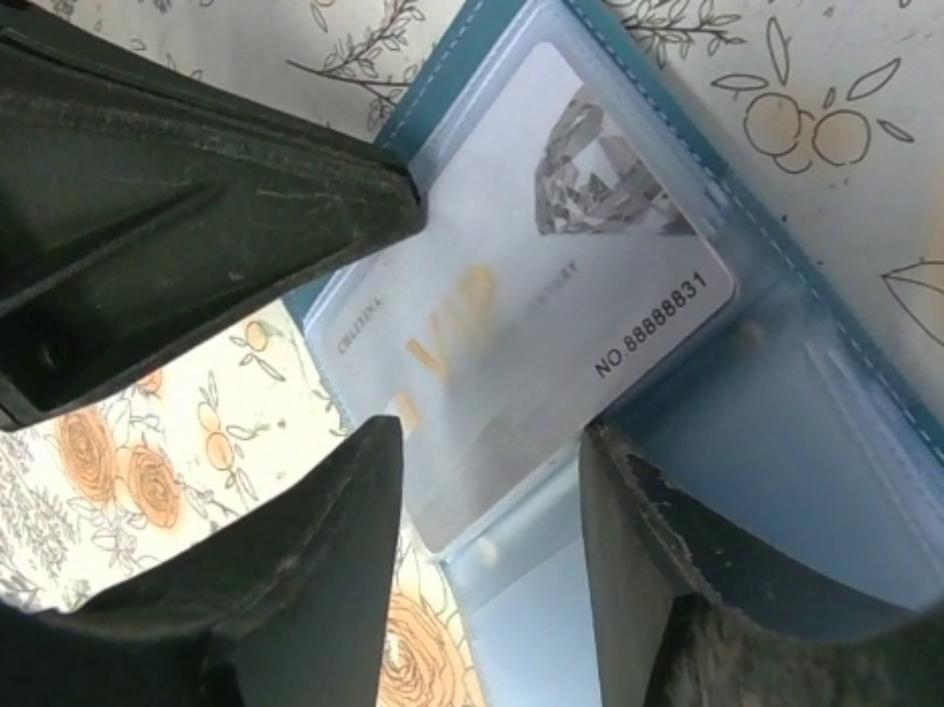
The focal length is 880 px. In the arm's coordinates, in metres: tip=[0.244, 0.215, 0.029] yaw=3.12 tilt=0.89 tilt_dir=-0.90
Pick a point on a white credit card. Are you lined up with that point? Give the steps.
White credit card: pixel (506, 320)
Spot straight below the gripper: (519, 423)
Offset right in the image ≈ -0.003 m
Offset up in the image ≈ 0.019 m
Image right, in the arm's axes = (cos(yaw), sin(yaw)) = (cos(3.12), sin(3.12)) = (-1.000, 0.022)
Image up, in the arm's axes = (-sin(yaw), cos(yaw)) = (-0.022, -1.000)
Move = offset right × image right + offset up × image up = -0.003 × (-1.000, 0.022) + 0.019 × (-0.022, -1.000) = (0.003, -0.019) m
Target = tip + move = (0.244, 0.215) + (0.003, -0.019) = (0.247, 0.196) m
Length of the move = √(0.003² + (-0.019)²) = 0.019 m
Lined up (within 0.02 m)? 0.019 < 0.02, so yes
